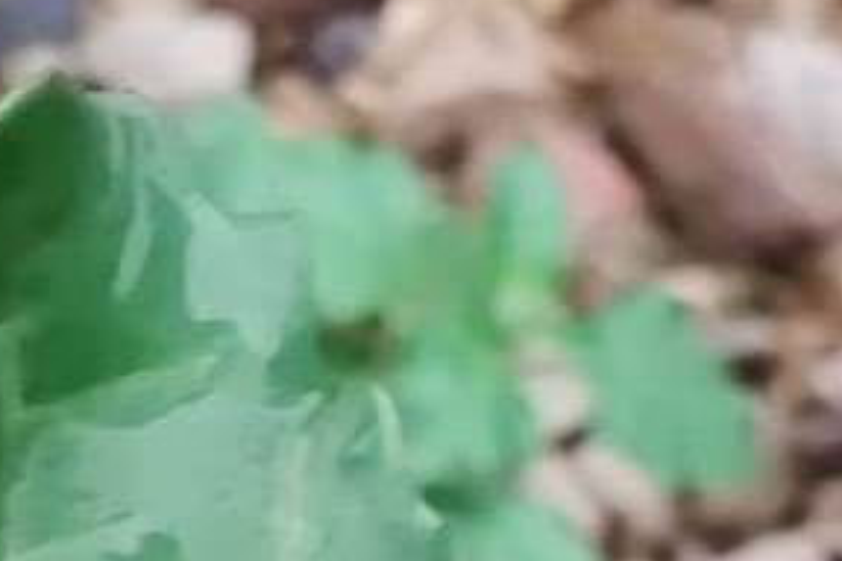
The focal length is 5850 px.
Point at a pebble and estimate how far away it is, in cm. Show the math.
Pixel: (714, 133)
Edges: (611, 10), (808, 242)
Size in the image = √((808 − 611)² + (242 − 10)²) = 304 px
True size ≈ 2.2 cm
Depth = focal length × true size / size in the image = 5850 × 2.2 / 304 = 42.3 cm
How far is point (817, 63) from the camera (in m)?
0.428
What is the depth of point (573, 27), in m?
0.432
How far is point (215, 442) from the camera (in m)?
0.266
